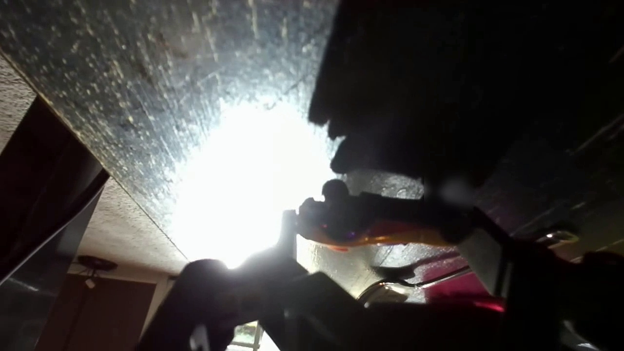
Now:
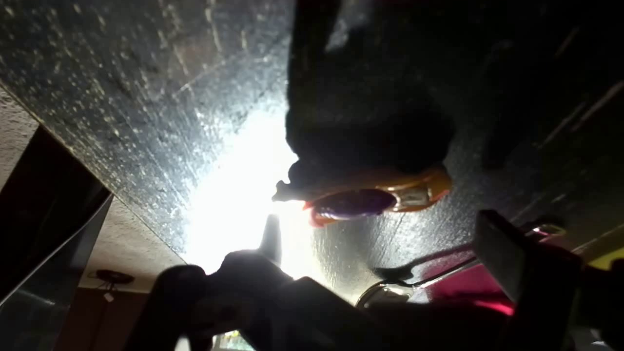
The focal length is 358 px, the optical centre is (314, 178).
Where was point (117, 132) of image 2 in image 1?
[131, 119]
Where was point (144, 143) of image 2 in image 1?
[158, 131]
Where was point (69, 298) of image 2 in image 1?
[58, 285]
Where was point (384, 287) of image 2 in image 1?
[385, 286]
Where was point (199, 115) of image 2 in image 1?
[223, 105]
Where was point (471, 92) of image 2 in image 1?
[514, 95]
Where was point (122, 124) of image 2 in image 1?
[138, 110]
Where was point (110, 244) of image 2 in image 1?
[94, 230]
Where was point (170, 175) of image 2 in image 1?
[182, 166]
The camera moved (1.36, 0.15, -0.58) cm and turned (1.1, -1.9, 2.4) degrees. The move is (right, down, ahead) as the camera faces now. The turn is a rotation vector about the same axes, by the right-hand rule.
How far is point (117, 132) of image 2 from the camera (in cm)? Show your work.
In image 1: (131, 119)
Lens distortion: small
With the camera's turn undone = (131, 119) rotated by (-1.1, 1.9, -2.4) degrees = (144, 134)
Disparity in x = 144 - 117 = 27 px
Pixels from centre = 144 - 314 = -170 px
Depth = (focal length × move right - pixels from centre × move ahead) / disparity = (358 × 1.36 - (-170) × (-0.58)) / 27 = (486.88 - 98.6) / 27 = 388.28 / 27 = 14.4 cm
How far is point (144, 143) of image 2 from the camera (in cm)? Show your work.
In image 1: (158, 131)
Lens distortion: small
With the camera's turn undone = (158, 131) rotated by (-1.1, 1.9, -2.4) degrees = (171, 145)
Disparity in x = 171 - 144 = 27 px
Pixels from centre = 171 - 314 = -143 px
Depth = (focal length × move right - pixels from centre × move ahead) / disparity = (358 × 1.36 - (-143) × (-0.58)) / 27 = (486.88 - 82.94) / 27 = 403.94 / 27 = 15.0 cm
